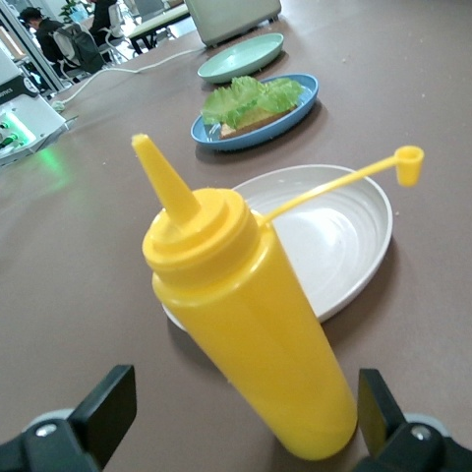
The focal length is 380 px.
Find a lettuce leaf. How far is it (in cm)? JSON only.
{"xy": [226, 105], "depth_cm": 55.7}
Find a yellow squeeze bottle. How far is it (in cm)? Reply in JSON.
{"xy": [224, 275], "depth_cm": 11.4}
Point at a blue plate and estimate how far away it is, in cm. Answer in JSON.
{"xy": [206, 135], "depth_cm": 55.9}
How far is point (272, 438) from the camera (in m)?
0.213
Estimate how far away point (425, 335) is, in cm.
22.7
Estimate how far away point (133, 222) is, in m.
0.467
